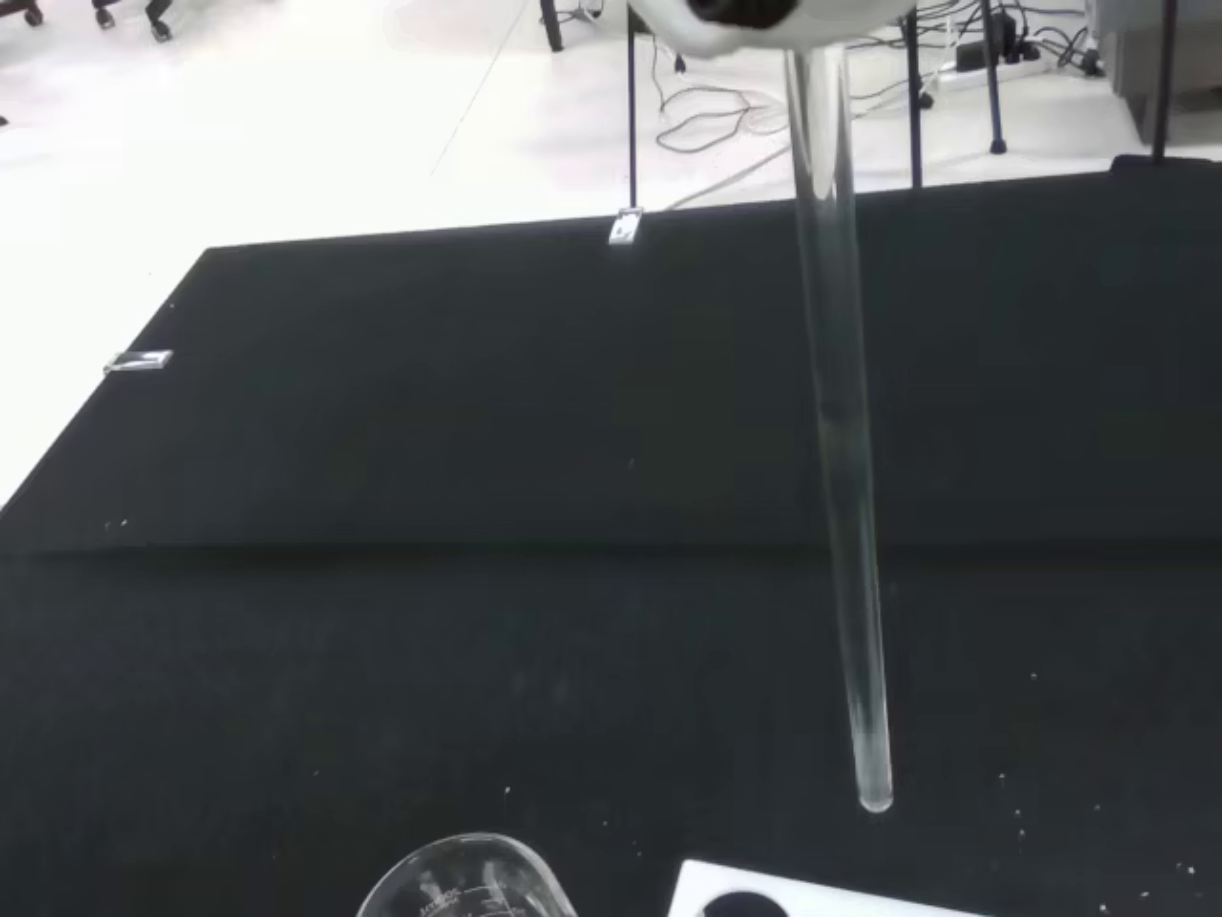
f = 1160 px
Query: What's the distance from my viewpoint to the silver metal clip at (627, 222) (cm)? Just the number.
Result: 84.3
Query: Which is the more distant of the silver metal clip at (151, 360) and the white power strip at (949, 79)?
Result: white power strip
